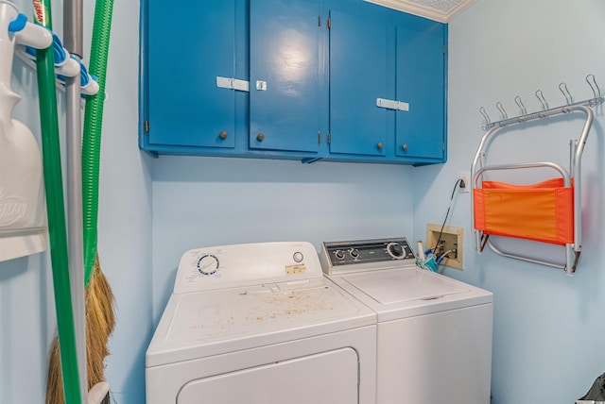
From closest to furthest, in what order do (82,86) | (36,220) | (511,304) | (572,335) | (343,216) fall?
(36,220) < (82,86) < (572,335) < (511,304) < (343,216)

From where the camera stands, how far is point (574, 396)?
118cm

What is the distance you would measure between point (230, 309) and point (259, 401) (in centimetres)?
37

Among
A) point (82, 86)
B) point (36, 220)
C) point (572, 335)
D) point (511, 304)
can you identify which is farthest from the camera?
point (511, 304)

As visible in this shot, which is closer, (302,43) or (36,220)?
(36,220)

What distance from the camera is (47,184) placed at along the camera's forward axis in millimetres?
423

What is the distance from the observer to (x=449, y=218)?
183 centimetres

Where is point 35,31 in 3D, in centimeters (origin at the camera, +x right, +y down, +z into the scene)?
(-41, -26, 39)

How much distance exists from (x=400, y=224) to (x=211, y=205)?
1.49 metres

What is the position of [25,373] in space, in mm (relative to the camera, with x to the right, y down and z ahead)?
(-531, 329, 496)

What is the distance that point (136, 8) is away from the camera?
3.99ft

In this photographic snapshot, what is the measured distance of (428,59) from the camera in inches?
70.6

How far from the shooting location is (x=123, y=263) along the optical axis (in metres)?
1.00

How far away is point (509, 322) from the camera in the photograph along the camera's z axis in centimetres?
146

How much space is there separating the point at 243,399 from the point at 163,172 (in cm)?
127

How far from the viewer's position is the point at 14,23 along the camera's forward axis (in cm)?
37

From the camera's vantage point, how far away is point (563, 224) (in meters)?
1.11

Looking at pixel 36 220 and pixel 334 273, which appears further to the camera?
pixel 334 273

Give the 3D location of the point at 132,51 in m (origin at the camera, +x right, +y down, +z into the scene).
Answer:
(-0.76, -0.68, 1.16)

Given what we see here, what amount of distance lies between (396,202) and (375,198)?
0.20 meters

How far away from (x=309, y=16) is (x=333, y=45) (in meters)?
0.21

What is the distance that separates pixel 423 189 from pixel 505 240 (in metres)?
0.69

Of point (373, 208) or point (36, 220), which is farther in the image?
point (373, 208)
